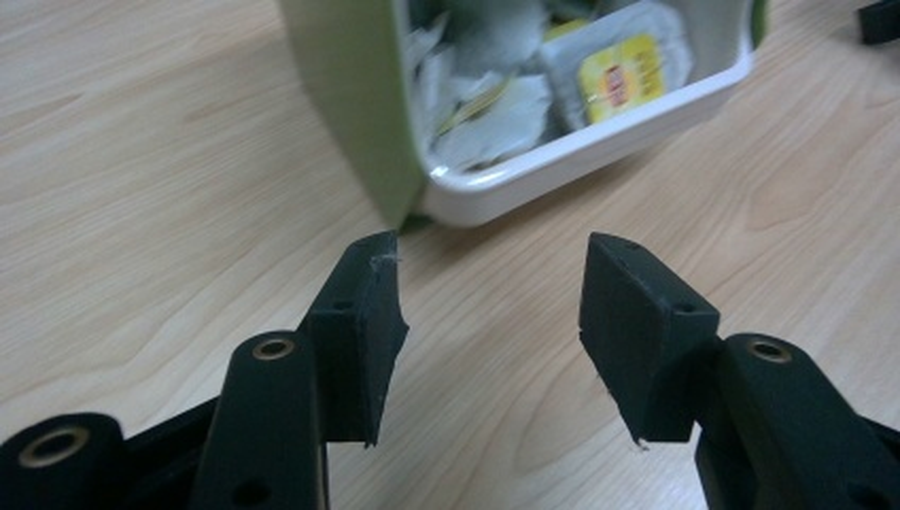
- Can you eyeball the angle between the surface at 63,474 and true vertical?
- about 54°
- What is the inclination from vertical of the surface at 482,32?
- about 47°
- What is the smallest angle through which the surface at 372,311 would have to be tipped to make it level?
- about 82°
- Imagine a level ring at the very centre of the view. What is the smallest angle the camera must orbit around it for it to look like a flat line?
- about 57°
